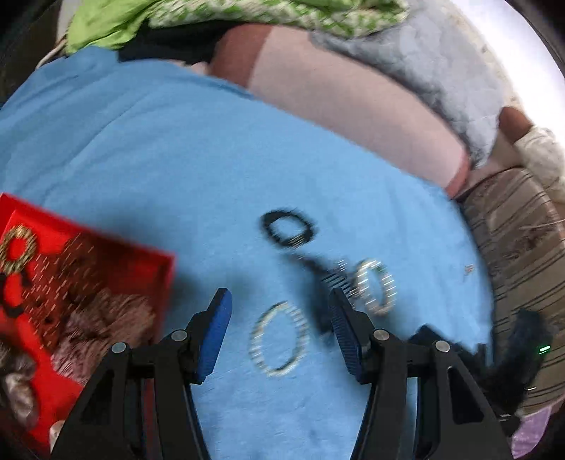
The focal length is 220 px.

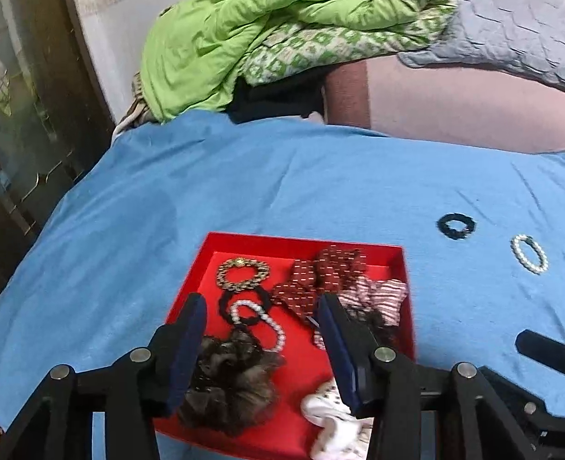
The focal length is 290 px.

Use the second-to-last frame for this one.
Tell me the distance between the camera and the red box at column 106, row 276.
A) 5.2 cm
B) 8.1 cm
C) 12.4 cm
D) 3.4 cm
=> C)
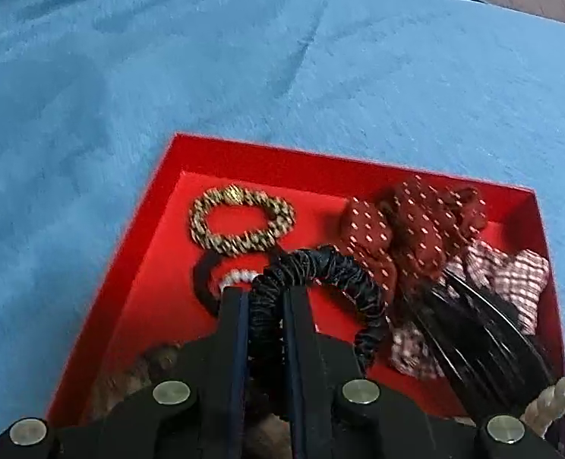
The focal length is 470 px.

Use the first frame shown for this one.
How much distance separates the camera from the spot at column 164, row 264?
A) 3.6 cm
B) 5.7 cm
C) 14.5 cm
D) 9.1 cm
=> C)
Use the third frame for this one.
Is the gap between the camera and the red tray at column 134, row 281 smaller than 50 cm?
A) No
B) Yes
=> B)
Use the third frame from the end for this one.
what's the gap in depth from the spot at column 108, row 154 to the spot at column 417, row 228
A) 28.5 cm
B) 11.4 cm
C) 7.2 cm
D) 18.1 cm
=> D)
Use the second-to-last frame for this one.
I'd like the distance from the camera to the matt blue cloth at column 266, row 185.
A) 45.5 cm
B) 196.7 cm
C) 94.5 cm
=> A)
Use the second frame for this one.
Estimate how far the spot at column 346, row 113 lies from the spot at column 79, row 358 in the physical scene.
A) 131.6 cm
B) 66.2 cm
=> B)
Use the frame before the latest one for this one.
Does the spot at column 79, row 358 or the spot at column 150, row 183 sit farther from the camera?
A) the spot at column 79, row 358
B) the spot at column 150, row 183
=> B)
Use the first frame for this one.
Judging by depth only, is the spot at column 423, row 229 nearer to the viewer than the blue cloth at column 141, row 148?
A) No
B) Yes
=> A)
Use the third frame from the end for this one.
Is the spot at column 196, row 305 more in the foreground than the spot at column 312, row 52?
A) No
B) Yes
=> B)
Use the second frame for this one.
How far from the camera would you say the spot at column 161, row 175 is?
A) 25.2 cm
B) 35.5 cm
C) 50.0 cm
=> C)
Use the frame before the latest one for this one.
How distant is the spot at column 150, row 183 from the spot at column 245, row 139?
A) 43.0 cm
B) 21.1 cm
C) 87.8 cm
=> B)
